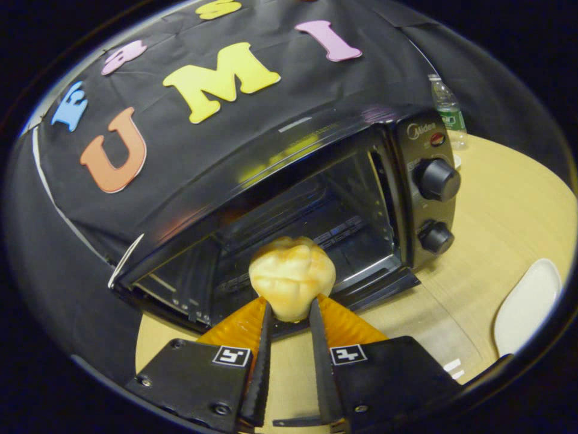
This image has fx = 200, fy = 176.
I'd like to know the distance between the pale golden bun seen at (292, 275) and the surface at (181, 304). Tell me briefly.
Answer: Estimated: 14.6 centimeters.
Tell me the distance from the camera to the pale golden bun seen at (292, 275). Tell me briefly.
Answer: Its depth is about 13.4 centimeters.
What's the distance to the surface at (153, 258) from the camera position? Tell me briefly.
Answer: That's 12.6 centimeters.
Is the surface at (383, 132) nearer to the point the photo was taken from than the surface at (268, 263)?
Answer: yes
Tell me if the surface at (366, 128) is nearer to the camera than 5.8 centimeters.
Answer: no
